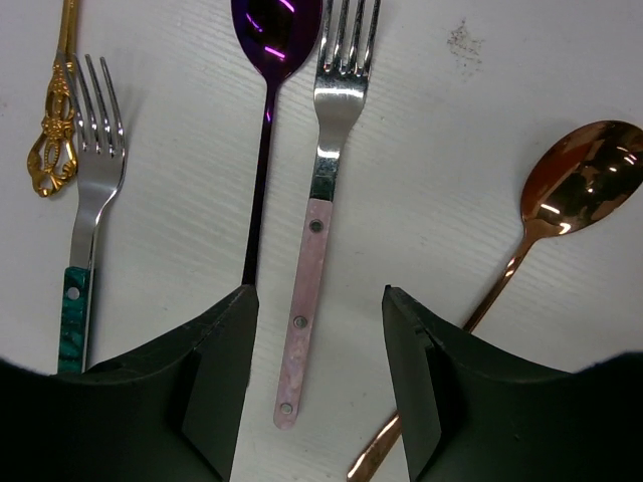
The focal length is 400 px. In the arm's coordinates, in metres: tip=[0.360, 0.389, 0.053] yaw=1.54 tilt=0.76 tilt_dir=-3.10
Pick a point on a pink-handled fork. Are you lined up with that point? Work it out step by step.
Pink-handled fork: pixel (312, 252)
Where the gripper would land if lowered vertically: (324, 276)
Offset right in the picture ~ -0.005 m
Offset up in the picture ~ 0.012 m
Picture right, in the arm's axes = (cos(yaw), sin(yaw)) = (cos(1.54), sin(1.54)) = (0.031, 1.000)
Picture up, in the arm's axes = (-sin(yaw), cos(yaw)) = (-1.000, 0.031)
Move = offset right * picture right + offset up * picture up = -0.005 * (0.031, 1.000) + 0.012 * (-1.000, 0.031) = (-0.012, -0.005) m
Goal = tip + move = (0.360, 0.389) + (-0.012, -0.005) = (0.348, 0.384) m
Length of the move = sqrt((-0.012)**2 + (-0.005)**2) = 0.013 m
Lined up (within 0.02 m)? 0.013 < 0.02, so yes
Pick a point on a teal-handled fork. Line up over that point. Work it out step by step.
Teal-handled fork: pixel (85, 201)
Where the gripper would land if lowered vertically: (324, 276)
Offset right in the picture ~ -0.117 m
Offset up in the picture ~ 0.036 m
Picture right, in the arm's axes = (cos(yaw), sin(yaw)) = (cos(1.54), sin(1.54)) = (0.031, 1.000)
Picture up, in the arm's axes = (-sin(yaw), cos(yaw)) = (-1.000, 0.031)
Move = offset right * picture right + offset up * picture up = -0.117 * (0.031, 1.000) + 0.036 * (-1.000, 0.031) = (-0.040, -0.116) m
Goal = tip + move = (0.360, 0.389) + (-0.040, -0.116) = (0.320, 0.273) m
Length of the move = sqrt((-0.040)**2 + (-0.116)**2) = 0.123 m
Lined up before moving (within 0.02 m)? 0.123 >= 0.02, so no
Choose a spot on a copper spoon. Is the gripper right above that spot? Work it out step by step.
Copper spoon: pixel (583, 192)
Where the gripper would land if lowered vertically: (324, 276)
Offset right in the picture ~ 0.105 m
Offset up in the picture ~ 0.038 m
Picture right, in the arm's axes = (cos(yaw), sin(yaw)) = (cos(1.54), sin(1.54)) = (0.031, 1.000)
Picture up, in the arm's axes = (-sin(yaw), cos(yaw)) = (-1.000, 0.031)
Move = offset right * picture right + offset up * picture up = 0.105 * (0.031, 1.000) + 0.038 * (-1.000, 0.031) = (-0.035, 0.106) m
Goal = tip + move = (0.360, 0.389) + (-0.035, 0.106) = (0.325, 0.495) m
Length of the move = sqrt((-0.035)**2 + 0.106**2) = 0.112 m
Lined up (within 0.02 m)? 0.112 >= 0.02, so no
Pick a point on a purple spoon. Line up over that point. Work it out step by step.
Purple spoon: pixel (273, 30)
Where the gripper would land if lowered vertically: (324, 276)
Offset right in the picture ~ -0.019 m
Offset up in the picture ~ 0.105 m
Picture right, in the arm's axes = (cos(yaw), sin(yaw)) = (cos(1.54), sin(1.54)) = (0.031, 1.000)
Picture up, in the arm's axes = (-sin(yaw), cos(yaw)) = (-1.000, 0.031)
Move = offset right * picture right + offset up * picture up = -0.019 * (0.031, 1.000) + 0.105 * (-1.000, 0.031) = (-0.106, -0.016) m
Goal = tip + move = (0.360, 0.389) + (-0.106, -0.016) = (0.254, 0.373) m
Length of the move = sqrt((-0.106)**2 + (-0.016)**2) = 0.107 m
Lined up before moving (within 0.02 m)? 0.107 >= 0.02, so no
